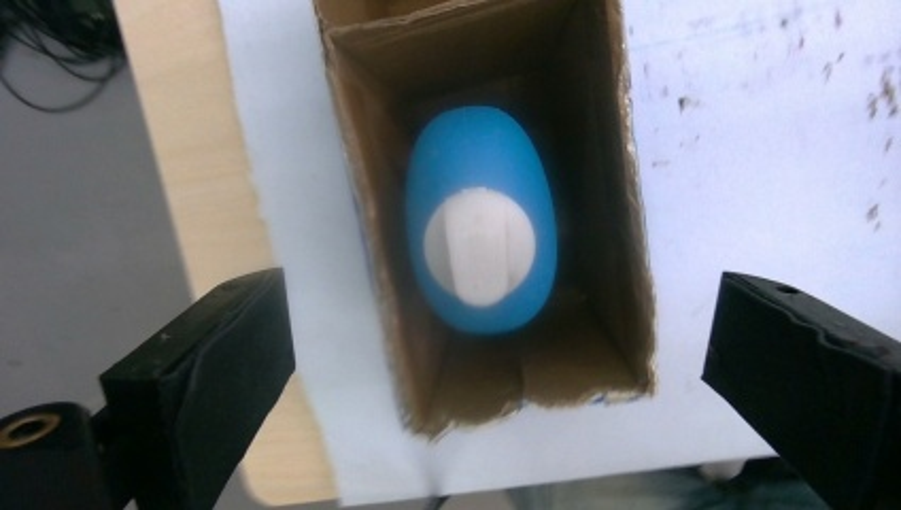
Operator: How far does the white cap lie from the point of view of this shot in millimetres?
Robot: Estimated at 126mm.
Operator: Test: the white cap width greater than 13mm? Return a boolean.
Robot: true
